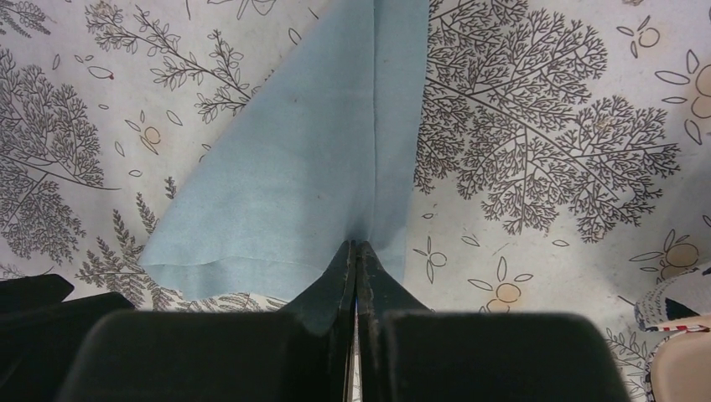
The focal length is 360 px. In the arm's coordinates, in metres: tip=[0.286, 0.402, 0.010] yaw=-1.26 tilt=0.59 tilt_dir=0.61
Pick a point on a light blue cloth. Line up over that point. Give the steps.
Light blue cloth: pixel (297, 188)
Going straight down, the gripper lands at: (358, 246)
Error right in the image ≈ -0.024 m
Error up in the image ≈ 0.026 m
Image right, in the arm's axes = (cos(yaw), sin(yaw)) = (cos(-1.26), sin(-1.26)) = (0.306, -0.952)
Image up, in the arm's axes = (-sin(yaw), cos(yaw)) = (0.952, 0.306)
Move = error right × image right + error up × image up = -0.024 × (0.306, -0.952) + 0.026 × (0.952, 0.306) = (0.017, 0.031) m
New position = tip + move = (0.286, 0.402) + (0.017, 0.031) = (0.303, 0.433) m
Distance to move = √(0.017² + 0.031²) = 0.035 m
Lined up before the move (within 0.02 m)? 0.035 ≥ 0.02, so no
